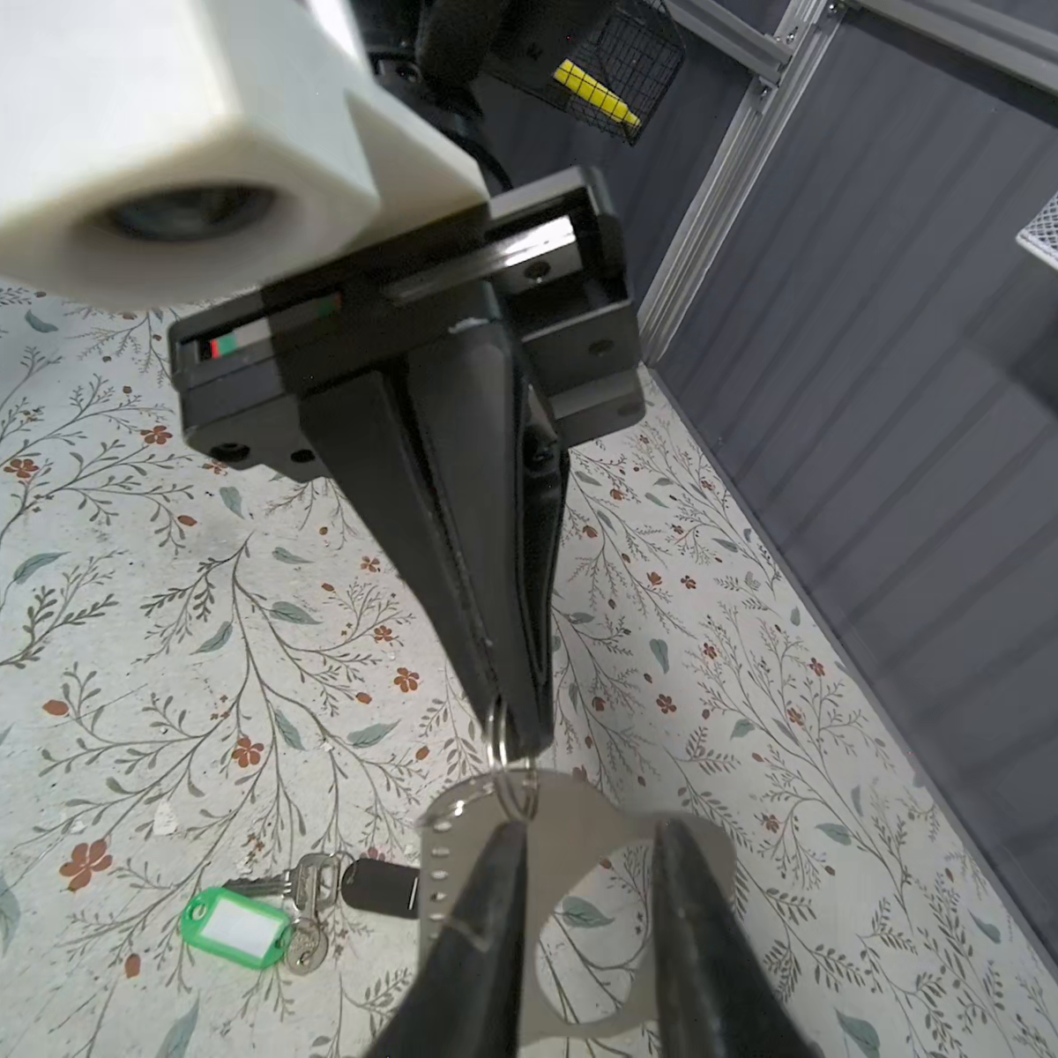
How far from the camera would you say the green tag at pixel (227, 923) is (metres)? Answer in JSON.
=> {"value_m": 0.272}
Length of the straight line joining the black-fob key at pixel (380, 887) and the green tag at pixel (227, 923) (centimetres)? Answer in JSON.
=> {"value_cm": 6.7}
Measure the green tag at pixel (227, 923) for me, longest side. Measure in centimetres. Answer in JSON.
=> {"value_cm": 4.8}
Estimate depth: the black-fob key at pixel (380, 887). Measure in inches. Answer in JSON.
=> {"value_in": 12.1}
